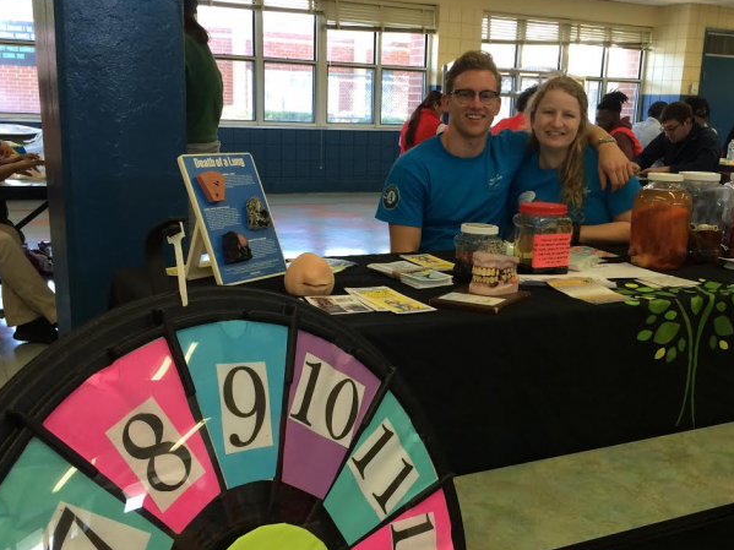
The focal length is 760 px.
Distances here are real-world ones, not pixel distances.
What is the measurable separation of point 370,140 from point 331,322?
36.2ft

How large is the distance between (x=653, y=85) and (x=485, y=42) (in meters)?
3.52

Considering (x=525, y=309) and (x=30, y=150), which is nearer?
(x=525, y=309)

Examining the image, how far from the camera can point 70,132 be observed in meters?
2.22

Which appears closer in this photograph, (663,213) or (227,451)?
(227,451)

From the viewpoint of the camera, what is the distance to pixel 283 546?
3.23 ft

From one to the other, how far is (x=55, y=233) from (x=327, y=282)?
156cm

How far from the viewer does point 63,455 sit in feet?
2.78

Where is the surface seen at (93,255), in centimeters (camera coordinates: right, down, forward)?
(-83, -6, 235)

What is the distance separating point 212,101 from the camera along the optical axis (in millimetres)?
3212

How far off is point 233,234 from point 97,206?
2.67ft

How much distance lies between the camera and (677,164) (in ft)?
17.8

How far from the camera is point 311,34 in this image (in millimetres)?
11242

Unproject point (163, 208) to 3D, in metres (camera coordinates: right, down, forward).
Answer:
(-0.63, -0.20, 2.39)

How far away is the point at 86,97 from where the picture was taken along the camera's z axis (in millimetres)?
2226

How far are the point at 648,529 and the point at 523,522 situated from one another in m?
0.24

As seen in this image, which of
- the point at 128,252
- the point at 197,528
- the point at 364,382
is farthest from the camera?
the point at 128,252

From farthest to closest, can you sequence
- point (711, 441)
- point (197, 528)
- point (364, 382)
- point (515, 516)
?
point (711, 441), point (515, 516), point (364, 382), point (197, 528)

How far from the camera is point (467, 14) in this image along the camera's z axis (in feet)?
38.9

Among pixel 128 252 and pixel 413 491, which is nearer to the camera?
pixel 413 491

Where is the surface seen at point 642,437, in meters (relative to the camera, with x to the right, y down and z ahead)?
(0.68, 0.40, 1.84)

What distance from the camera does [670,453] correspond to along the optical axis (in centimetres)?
174

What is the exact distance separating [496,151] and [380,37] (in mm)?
9584
